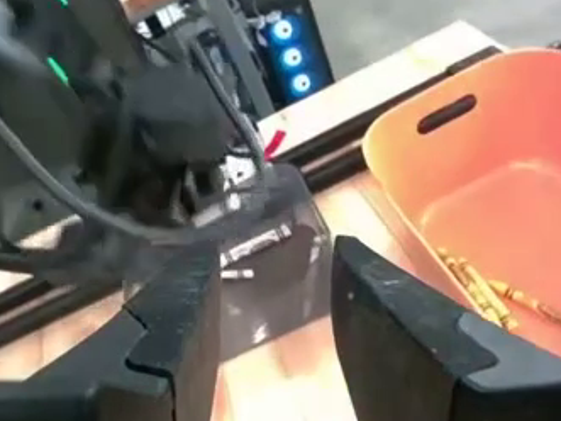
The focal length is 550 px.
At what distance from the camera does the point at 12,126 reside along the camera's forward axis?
0.722 feet

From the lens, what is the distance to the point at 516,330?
0.438 metres

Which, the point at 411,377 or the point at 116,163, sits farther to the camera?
the point at 116,163

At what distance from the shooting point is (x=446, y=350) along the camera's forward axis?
0.068m

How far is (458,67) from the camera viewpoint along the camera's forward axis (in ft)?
2.058

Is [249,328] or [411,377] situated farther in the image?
[249,328]

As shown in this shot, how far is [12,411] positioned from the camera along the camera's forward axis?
33 mm

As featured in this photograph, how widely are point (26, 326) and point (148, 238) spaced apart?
421 millimetres

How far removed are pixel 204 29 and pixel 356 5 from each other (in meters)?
0.766

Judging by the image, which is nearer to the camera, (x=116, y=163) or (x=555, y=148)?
(x=116, y=163)

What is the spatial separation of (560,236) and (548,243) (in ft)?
0.037

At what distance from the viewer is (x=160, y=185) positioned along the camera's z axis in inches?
12.83

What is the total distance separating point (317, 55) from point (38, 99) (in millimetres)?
1921

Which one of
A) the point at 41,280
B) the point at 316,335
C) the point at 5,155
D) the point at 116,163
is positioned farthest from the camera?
the point at 41,280

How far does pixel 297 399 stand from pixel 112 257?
0.797ft

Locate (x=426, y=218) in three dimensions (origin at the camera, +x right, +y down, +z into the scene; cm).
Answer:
(13.7, 0.6, 53.7)

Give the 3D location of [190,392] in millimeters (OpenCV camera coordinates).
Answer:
(-11, 21, 66)

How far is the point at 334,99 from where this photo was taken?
741 millimetres

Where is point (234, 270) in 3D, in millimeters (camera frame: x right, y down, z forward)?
(-50, 62, 580)

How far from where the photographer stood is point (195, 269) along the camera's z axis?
0.090m

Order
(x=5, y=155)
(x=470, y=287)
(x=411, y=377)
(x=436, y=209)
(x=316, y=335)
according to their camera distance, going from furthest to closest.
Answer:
(x=436, y=209) → (x=316, y=335) → (x=470, y=287) → (x=5, y=155) → (x=411, y=377)

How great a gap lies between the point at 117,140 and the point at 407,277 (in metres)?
0.241

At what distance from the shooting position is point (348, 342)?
0.097m
